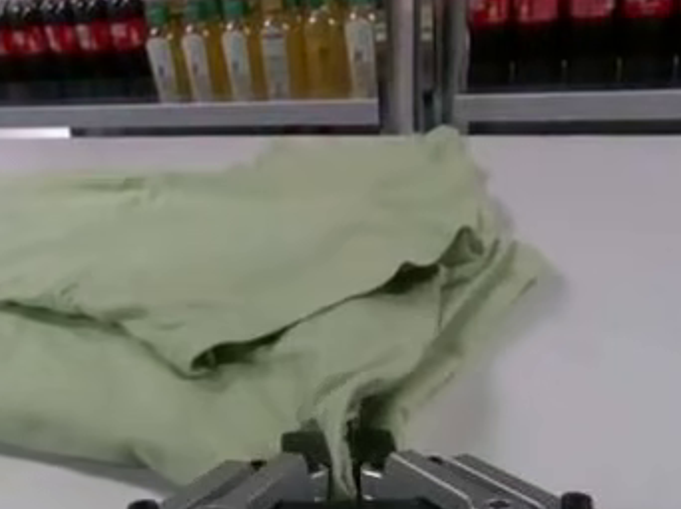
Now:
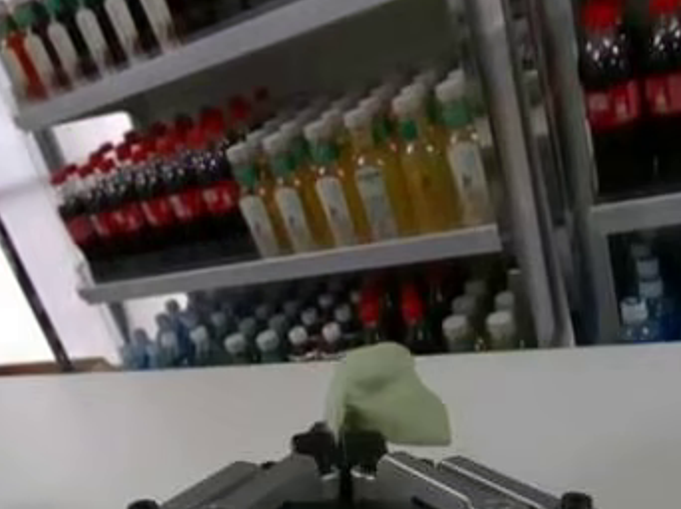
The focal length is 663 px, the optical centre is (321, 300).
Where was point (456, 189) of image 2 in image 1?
[348, 62]
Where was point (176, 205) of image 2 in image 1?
[81, 35]
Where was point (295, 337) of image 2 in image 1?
hidden
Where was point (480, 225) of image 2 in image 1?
[364, 98]
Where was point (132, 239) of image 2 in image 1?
[29, 63]
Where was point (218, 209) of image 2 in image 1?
[123, 46]
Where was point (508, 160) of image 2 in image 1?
[397, 42]
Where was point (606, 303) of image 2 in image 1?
hidden
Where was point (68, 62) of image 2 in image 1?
out of view
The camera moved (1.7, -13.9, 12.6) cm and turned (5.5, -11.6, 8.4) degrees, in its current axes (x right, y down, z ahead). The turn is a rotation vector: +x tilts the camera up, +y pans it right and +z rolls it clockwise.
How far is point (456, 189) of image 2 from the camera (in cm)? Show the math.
Same point in image 1: (348, 62)
Lens distortion: small
Corrected for the turn = (348, 62) rotated by (-5.5, 11.6, -8.4) degrees = (451, 116)
Shift in y = 116 - 189 = -73 px
Pixels from centre = 116 - 300 = -184 px
Depth = (focal length * move down - pixels from centre * move ahead) / shift = (663 * (-13.9) - (-184) * 12.6) / (-73) = (-9215.7 - (-2318.4)) / (-73) = -6897.3 / (-73) = 94.5 cm
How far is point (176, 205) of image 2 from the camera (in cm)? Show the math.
Same point in image 1: (81, 35)
Lens distortion: small
Corrected for the turn = (81, 35) rotated by (-5.5, 11.6, -8.4) degrees = (201, 143)
Shift in y = 143 - 205 = -62 px
Pixels from centre = 143 - 300 = -157 px
Depth = (focal length * move down - pixels from centre * move ahead) / shift = (663 * (-13.9) - (-157) * 12.6) / (-62) = (-9215.7 - (-1978.2)) / (-62) = -7237.5 / (-62) = 116.7 cm
